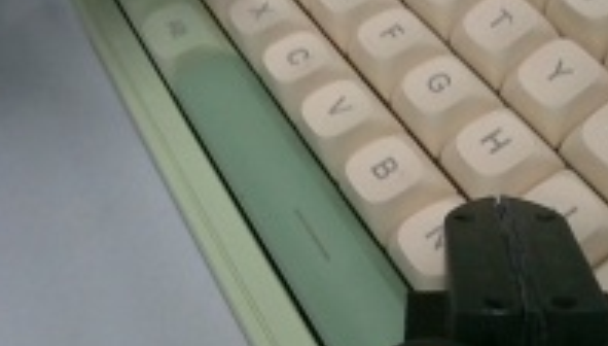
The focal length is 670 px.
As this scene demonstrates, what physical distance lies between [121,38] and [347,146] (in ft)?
0.257

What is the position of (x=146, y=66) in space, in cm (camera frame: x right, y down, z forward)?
(-3.6, -2.5, 17.3)

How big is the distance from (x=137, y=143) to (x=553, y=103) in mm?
117

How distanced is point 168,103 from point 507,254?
103mm

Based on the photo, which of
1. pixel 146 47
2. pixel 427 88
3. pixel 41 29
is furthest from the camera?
pixel 41 29

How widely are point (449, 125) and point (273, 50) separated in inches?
1.81

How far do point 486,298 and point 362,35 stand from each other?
85 millimetres

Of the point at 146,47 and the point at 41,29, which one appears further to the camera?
the point at 41,29

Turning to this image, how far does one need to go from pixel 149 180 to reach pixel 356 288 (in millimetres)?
86

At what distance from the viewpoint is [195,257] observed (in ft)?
0.544

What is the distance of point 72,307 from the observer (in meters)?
0.170

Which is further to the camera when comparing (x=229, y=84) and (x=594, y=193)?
(x=229, y=84)

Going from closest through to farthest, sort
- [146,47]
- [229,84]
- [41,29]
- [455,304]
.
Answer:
1. [455,304]
2. [229,84]
3. [146,47]
4. [41,29]

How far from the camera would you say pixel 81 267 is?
17.6cm

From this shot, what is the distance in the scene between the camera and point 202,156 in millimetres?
150

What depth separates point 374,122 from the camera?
133 mm

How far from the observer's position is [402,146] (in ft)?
0.415

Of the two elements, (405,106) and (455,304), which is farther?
(405,106)

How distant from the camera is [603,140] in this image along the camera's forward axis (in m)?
0.111

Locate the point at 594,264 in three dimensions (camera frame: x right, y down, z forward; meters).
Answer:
(0.047, 0.015, 0.102)

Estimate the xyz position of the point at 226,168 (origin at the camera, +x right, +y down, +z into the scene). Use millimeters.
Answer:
(-15, -1, 143)

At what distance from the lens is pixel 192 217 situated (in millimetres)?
145

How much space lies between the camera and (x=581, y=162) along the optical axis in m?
0.113
